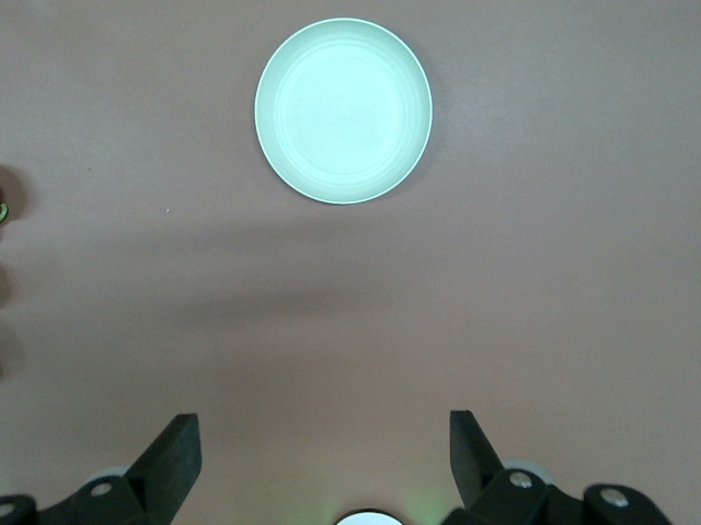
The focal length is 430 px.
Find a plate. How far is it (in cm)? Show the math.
Location: (344, 112)
Opposite edges: (255, 111), (432, 111)
Size in pixels = 432 - 255 = 177 px
Physical size ~ 22.6 cm
Depth = focal length * physical size / size in pixels = 430 * 22.6 / 177 = 54.9 cm
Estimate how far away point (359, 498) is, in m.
0.70
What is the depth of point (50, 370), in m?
0.67
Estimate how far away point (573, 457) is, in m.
0.67
